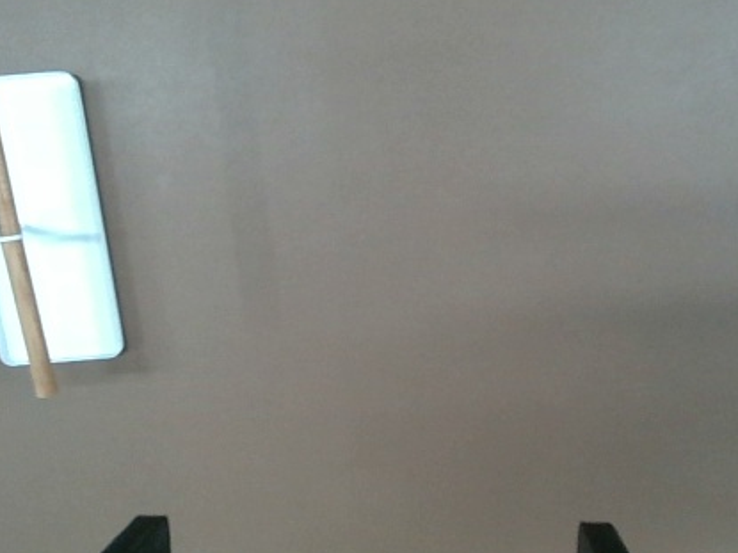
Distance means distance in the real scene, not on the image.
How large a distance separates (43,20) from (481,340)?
44.5 cm

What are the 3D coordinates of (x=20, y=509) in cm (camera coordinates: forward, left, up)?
(65.1, 32.2, -21.6)

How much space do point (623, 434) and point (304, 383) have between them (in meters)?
0.299

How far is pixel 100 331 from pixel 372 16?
351 mm

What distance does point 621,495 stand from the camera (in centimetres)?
63.4

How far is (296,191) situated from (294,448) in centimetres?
23.4

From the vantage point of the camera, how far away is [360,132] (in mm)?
580

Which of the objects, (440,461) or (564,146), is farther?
(440,461)

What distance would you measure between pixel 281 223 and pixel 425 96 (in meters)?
0.161

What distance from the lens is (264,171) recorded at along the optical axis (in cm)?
58.8

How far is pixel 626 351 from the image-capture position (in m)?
0.608

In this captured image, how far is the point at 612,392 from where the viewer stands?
0.616 m

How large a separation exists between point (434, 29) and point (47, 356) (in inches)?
15.44

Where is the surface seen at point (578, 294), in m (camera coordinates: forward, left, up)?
(0.600, -0.187, -0.016)

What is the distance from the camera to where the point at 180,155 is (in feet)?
1.927

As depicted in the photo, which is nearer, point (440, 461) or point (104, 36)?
point (104, 36)

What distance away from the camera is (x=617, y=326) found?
60.4 centimetres

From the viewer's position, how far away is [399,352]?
615 millimetres

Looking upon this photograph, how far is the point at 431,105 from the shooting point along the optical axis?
0.574m

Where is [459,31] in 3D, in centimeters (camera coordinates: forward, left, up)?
(56.3, -7.5, 19.9)

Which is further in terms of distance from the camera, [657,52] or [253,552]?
[253,552]
